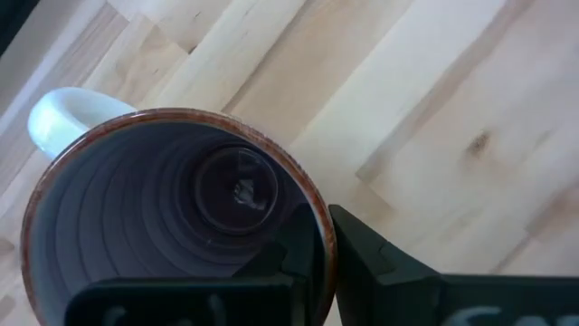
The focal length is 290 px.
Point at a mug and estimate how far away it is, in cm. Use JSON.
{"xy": [169, 189], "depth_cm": 13.7}
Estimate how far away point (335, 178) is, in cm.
19.6
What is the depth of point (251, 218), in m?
0.159
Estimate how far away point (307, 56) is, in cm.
19.0
